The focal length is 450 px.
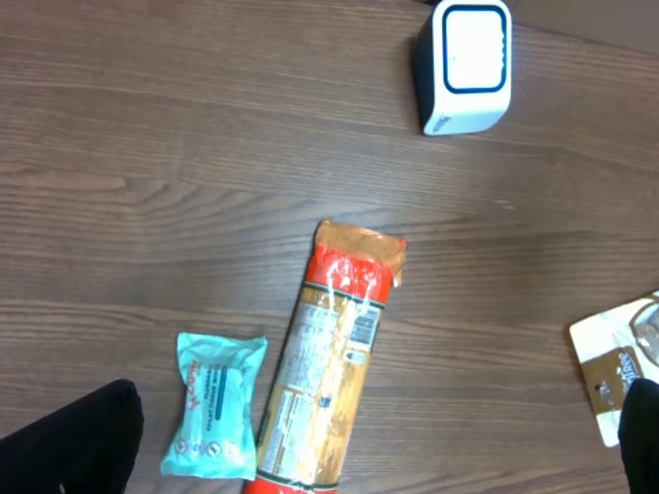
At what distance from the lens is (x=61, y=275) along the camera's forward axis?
437 mm

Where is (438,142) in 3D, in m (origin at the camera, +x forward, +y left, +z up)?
(0.508, -0.127, 0.122)

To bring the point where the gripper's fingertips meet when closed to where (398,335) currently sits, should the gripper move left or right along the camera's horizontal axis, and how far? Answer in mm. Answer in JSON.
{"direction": "right", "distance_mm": 67}

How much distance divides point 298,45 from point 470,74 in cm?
19.0

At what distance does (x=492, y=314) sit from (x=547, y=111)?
0.869ft

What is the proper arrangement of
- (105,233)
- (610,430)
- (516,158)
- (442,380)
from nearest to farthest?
(610,430) → (105,233) → (442,380) → (516,158)

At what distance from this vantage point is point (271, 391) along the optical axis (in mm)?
450

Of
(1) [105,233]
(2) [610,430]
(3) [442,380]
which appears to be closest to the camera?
(2) [610,430]

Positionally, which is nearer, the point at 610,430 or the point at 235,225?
the point at 610,430

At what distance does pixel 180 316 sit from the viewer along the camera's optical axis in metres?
0.448

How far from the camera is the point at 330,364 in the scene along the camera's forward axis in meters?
0.433

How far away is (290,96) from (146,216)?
0.635ft

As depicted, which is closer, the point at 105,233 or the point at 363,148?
the point at 105,233

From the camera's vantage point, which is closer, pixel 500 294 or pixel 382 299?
pixel 382 299

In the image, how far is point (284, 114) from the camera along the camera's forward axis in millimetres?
485

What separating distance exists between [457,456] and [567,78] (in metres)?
0.480

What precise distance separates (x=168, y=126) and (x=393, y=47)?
0.869 feet

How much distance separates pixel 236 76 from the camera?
0.482m

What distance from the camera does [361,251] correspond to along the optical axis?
1.504ft

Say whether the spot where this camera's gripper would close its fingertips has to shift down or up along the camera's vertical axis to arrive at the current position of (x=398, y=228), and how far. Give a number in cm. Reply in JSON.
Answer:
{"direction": "up", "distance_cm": 5.5}

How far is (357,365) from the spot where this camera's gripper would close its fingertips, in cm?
35.6

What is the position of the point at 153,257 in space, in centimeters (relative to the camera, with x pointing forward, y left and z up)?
(45.0, 17.0, -1.0)

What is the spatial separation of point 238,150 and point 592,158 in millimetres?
433

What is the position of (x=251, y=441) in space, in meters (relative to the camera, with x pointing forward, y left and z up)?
(0.422, 0.071, -0.181)

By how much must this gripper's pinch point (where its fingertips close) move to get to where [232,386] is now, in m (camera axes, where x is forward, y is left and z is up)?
(0.323, 0.096, -0.094)

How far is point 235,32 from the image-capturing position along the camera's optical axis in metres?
0.487

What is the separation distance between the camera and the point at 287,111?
0.486 meters
